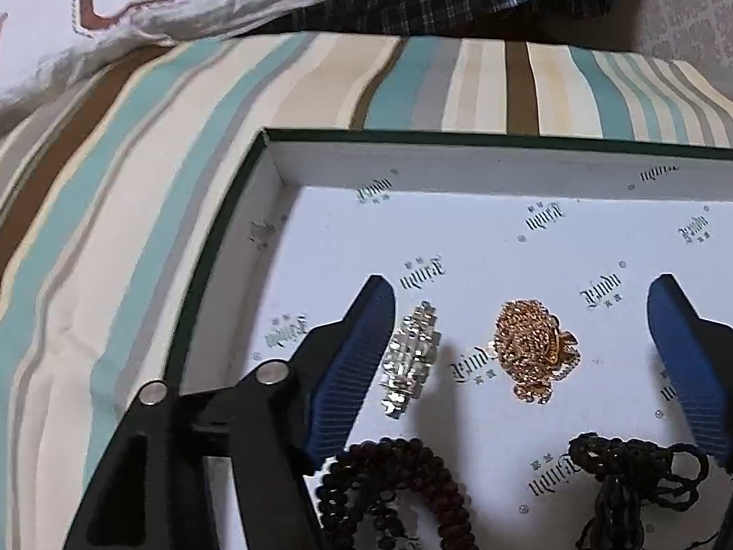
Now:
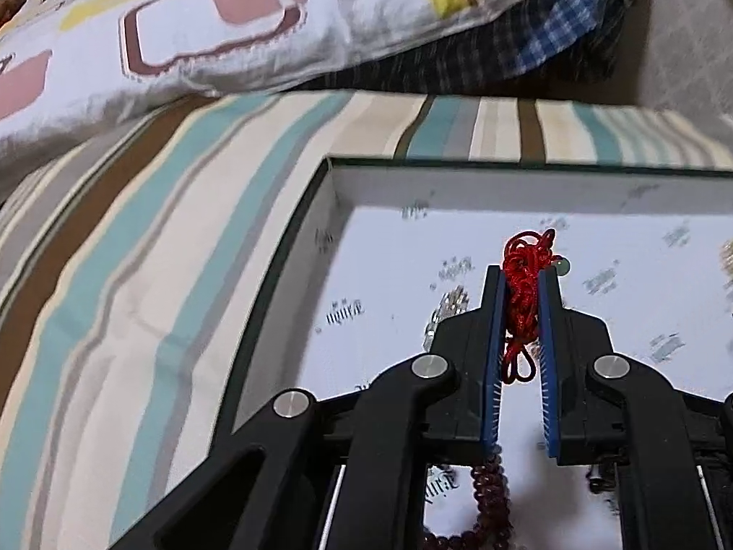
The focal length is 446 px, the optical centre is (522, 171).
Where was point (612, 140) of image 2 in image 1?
[618, 99]
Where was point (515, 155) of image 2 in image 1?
[500, 122]
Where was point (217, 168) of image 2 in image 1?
[155, 138]
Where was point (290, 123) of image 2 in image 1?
[240, 76]
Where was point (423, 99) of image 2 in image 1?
[394, 42]
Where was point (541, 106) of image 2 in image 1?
[532, 51]
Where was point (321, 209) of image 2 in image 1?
[261, 192]
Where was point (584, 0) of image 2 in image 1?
out of view
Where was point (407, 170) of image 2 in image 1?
[362, 146]
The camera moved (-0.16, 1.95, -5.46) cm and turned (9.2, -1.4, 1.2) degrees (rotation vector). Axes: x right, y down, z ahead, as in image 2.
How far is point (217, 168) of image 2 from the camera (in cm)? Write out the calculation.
Same point in image 1: (155, 138)
Lens distortion: too large to triangulate
Estimated depth ≈ 25.9 cm
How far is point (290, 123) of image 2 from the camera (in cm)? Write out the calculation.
Same point in image 1: (240, 76)
Lens distortion: too large to triangulate
Estimated depth ≈ 31.2 cm
